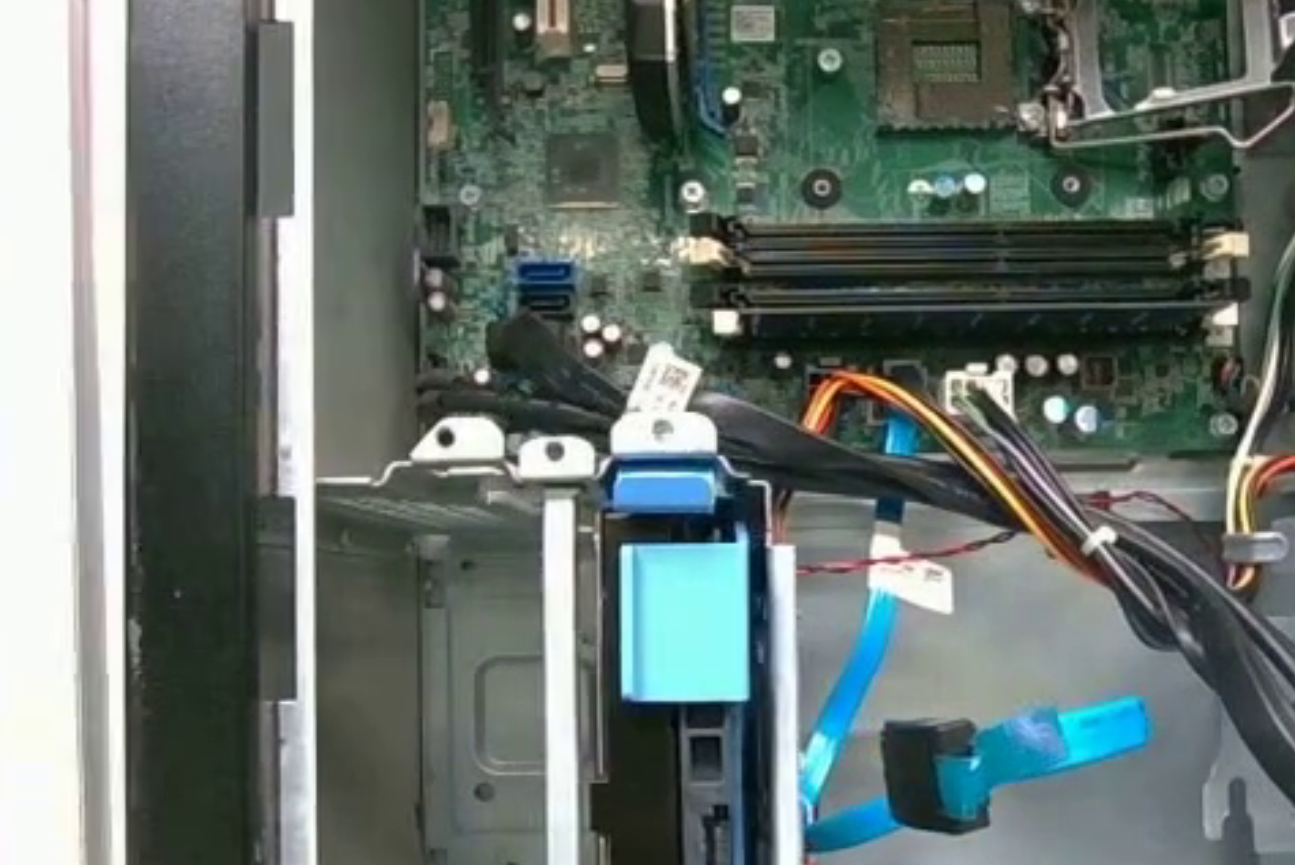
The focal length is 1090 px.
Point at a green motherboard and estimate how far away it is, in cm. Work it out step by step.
Pixel: (862, 31)
Edge pixels: (423, 171), (1233, 171)
Apparent span = 1233 - 423 = 810 px
Physical span ≈ 24.3 cm
Distance = focal length * physical span / apparent span = 1090 * 24.3 / 810 = 32.7 cm
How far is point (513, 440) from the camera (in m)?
0.286
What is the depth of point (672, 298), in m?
0.321
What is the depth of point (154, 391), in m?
0.163
